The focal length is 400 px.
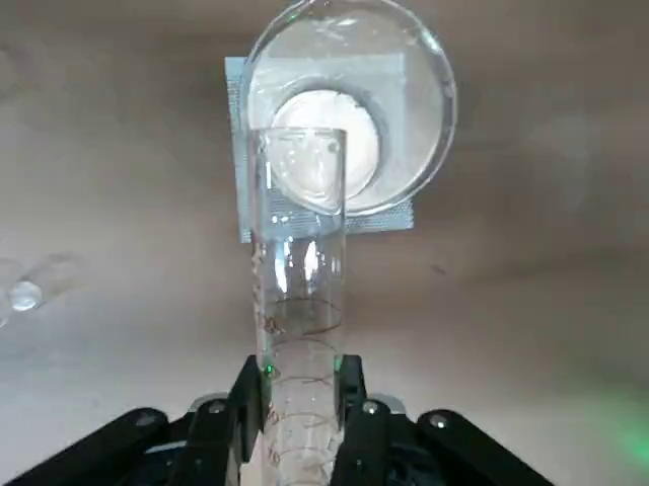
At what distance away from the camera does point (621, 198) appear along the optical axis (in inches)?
17.40

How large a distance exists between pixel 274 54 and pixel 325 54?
0.035 metres

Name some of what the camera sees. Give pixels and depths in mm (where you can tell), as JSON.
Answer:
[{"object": "graduated cylinder", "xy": [299, 293], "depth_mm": 126}, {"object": "framed beaker", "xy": [421, 122]}]

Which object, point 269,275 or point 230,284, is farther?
point 230,284

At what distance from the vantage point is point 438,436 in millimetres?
96

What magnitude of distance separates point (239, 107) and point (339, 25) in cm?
8.8

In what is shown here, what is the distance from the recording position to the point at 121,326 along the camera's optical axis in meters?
0.411

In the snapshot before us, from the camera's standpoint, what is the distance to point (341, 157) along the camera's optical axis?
0.390ft

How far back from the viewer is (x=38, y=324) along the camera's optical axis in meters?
0.403

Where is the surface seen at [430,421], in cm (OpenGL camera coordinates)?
(2.7, -4.5, -10.2)

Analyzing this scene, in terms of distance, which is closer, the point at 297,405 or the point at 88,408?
the point at 297,405

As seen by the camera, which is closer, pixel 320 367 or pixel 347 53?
pixel 320 367

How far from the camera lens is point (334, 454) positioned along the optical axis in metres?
0.136

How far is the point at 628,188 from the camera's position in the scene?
1.447ft

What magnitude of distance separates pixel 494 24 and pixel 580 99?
0.411 feet

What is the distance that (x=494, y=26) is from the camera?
0.407m

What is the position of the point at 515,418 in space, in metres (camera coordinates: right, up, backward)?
(0.225, -0.203, -0.465)

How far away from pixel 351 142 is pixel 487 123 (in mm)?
217
